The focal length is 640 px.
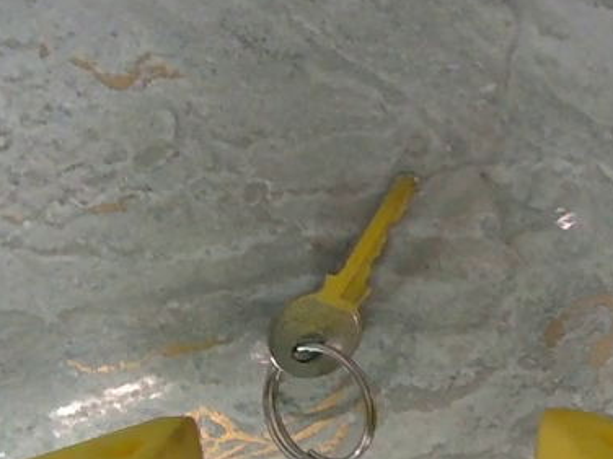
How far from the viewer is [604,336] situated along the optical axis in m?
0.11

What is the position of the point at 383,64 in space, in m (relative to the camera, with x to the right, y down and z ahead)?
(0.012, -0.026, 0.099)

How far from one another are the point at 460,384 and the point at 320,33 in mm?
66

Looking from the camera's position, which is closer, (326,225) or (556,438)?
(556,438)

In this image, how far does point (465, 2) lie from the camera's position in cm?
9.6

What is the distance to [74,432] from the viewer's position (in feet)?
0.39

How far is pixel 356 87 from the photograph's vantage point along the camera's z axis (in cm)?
10.0

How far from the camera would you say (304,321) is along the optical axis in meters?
0.11

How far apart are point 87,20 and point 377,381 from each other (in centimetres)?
7.7

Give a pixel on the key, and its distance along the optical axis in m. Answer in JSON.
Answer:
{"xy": [346, 285], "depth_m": 0.106}

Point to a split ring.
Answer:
(320,404)

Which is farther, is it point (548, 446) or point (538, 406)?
point (538, 406)

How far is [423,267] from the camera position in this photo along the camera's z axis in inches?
4.26

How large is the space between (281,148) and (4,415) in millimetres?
70

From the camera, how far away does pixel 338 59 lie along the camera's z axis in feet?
0.33

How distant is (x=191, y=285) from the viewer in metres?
0.11

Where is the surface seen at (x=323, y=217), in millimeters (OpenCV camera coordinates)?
(3, -2, 106)

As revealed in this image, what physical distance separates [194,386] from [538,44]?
0.08 m
